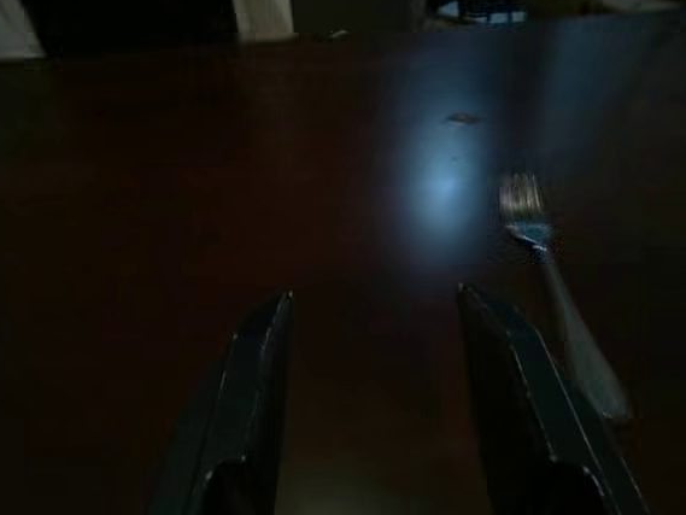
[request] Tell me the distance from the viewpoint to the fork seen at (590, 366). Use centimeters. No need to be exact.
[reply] It's roughly 23 cm from the lens.
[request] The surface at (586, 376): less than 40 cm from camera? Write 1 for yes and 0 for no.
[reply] 1
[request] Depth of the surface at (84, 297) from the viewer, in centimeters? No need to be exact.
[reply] The camera is 29 cm from the surface at (84, 297).
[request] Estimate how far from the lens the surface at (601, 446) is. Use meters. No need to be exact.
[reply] That's 0.07 m.
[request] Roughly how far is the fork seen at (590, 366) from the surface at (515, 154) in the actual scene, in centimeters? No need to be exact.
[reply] Roughly 20 cm in a straight line.
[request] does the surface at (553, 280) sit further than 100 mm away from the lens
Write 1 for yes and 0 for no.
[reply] 1
